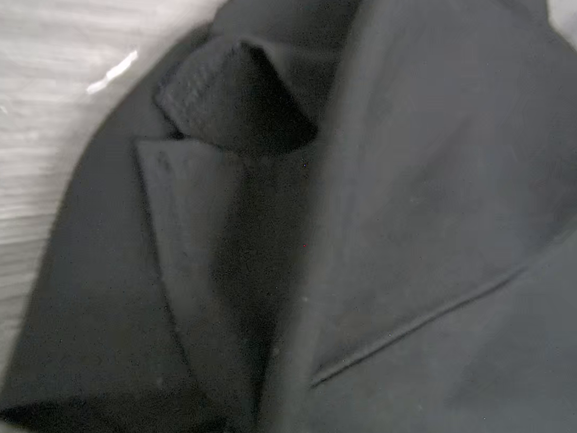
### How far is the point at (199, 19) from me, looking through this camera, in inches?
Its depth is about 5 in.

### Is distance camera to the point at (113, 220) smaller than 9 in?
yes

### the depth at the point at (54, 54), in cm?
The point at (54, 54) sits about 11 cm away.

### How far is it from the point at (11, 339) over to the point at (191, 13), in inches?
Best guess: 5 in.

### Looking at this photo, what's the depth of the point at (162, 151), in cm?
Roughly 11 cm from the viewpoint.

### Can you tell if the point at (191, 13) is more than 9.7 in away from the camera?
no

